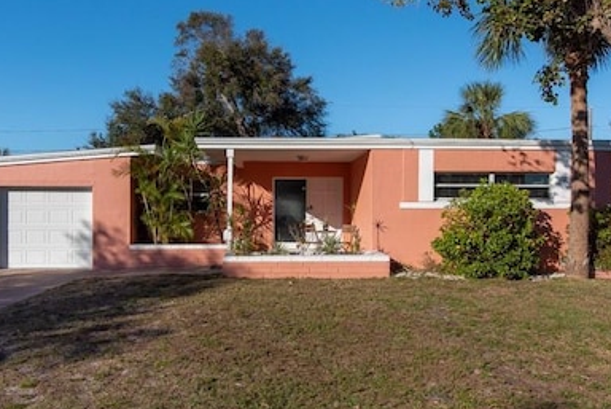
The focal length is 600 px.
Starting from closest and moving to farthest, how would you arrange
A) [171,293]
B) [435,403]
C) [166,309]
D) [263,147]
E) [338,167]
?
[435,403] → [166,309] → [171,293] → [263,147] → [338,167]

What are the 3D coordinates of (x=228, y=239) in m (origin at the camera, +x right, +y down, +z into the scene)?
(-1.75, 0.79, 13.46)

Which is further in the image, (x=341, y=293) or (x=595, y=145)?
(x=595, y=145)

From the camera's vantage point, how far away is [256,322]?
742 cm

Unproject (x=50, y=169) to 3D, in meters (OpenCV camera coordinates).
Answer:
(-5.98, -0.82, 13.84)

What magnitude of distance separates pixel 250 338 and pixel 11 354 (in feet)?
8.08

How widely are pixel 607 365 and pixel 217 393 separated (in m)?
3.70

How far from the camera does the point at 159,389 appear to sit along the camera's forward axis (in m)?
4.87

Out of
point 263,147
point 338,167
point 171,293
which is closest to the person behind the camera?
point 171,293

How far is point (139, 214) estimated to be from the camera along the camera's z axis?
47.0 ft

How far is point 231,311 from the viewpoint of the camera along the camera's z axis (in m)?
8.11

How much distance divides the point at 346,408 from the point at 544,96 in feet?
12.2

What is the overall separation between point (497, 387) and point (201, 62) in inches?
1036

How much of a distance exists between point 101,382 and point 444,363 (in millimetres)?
3114

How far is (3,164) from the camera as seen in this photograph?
45.2 ft

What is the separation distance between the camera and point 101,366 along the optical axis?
216 inches

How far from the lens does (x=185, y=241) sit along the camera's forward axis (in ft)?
47.5

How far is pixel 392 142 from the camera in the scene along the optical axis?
1286 cm

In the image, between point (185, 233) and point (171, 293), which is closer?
point (171, 293)

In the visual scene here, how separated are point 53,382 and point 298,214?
11117 mm

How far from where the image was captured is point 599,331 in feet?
23.6

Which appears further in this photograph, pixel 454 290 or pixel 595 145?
pixel 595 145

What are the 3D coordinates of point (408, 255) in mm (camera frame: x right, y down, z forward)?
(2224, 1110, 13095)
